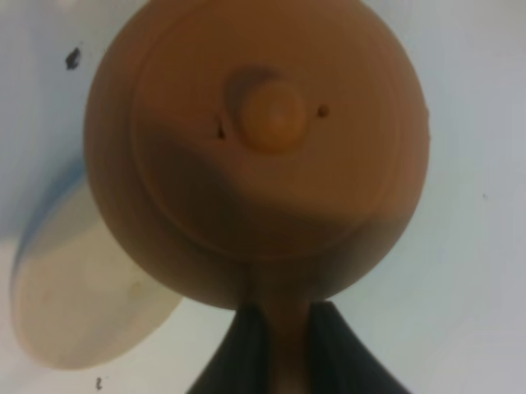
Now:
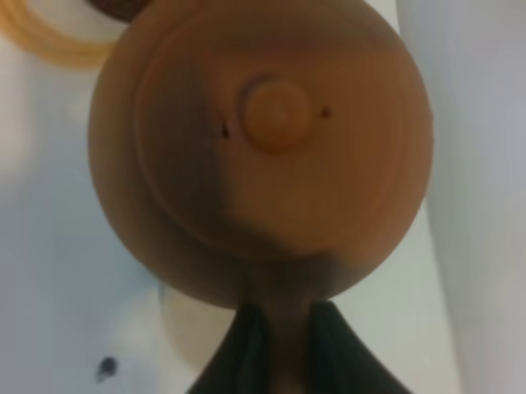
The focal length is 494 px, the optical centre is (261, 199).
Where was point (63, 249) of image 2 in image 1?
out of view
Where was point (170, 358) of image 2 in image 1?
[14, 334]
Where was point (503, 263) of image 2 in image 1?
[357, 286]
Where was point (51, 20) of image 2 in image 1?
out of view
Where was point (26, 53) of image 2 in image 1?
out of view
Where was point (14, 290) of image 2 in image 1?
out of view
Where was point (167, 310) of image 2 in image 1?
[28, 280]
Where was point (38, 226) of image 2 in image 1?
out of view
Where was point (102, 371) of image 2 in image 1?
out of view
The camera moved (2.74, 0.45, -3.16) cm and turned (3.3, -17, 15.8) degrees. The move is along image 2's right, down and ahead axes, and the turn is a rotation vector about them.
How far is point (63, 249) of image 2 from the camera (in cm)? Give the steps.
Match in image 1: out of view, so can't triangulate
Depth ≈ 20.2 cm
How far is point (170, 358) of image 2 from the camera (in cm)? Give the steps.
Match in image 1: (14, 334)
Lens distortion: small
With the camera's turn undone = (14, 334) rotated by (-3.3, 17, -15.8) degrees = (218, 391)
Shift in x = 218 - 170 = 48 px
Pixels from centre = 218 - 261 = -43 px
Depth = (focal length · move right - pixels from centre · move ahead) / shift = (494 · 2.74 - (-43) · (-3.16)) / 48 = (1353.56 - 135.88) / 48 = 1217.68 / 48 = 25.4 cm
